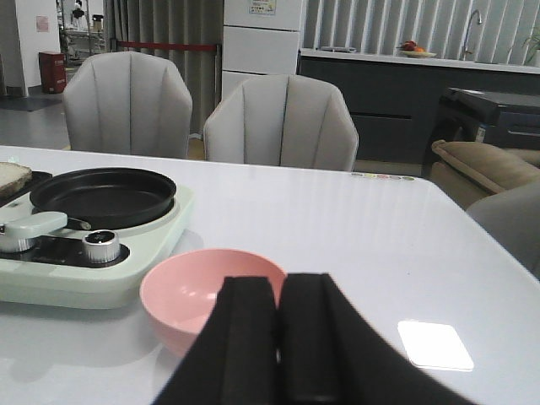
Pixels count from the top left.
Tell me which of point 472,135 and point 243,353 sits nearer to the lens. Comparing how far point 472,135 and point 243,353 are from the camera, the nearer is point 243,353.
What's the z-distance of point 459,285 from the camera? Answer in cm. From where the picture was taken, point 459,285 is about 51.6 cm away.
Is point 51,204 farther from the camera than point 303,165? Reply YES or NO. NO.
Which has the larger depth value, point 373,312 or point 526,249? Comparing point 526,249 and point 373,312, the more distant object is point 526,249.
